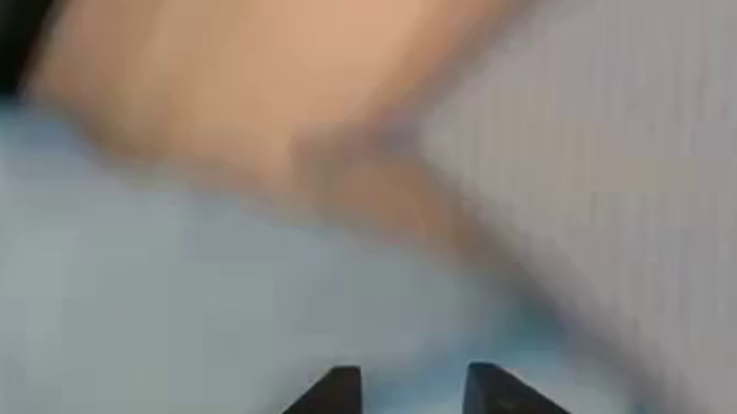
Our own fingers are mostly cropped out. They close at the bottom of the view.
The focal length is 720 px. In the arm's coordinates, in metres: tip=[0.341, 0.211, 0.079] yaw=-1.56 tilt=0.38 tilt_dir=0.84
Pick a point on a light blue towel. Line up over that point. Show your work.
Light blue towel: pixel (159, 304)
Spot straight below the gripper: (473, 327)
Error right in the picture ~ -0.081 m
Error up in the picture ~ 0.005 m
Picture right, in the arm's axes = (cos(yaw), sin(yaw)) = (cos(-1.56), sin(-1.56)) = (0.011, -1.000)
Picture up, in the arm's axes = (-sin(yaw), cos(yaw)) = (1.000, 0.011)
Move = error right * picture right + error up * picture up = -0.081 * (0.011, -1.000) + 0.005 * (1.000, 0.011) = (0.004, 0.081) m
Target = tip + move = (0.341, 0.211) + (0.004, 0.081) = (0.345, 0.292) m
Length of the move = sqrt(0.004**2 + 0.081**2) = 0.081 m
Lined up before the move (within 0.02 m)? 0.081 >= 0.02, so no
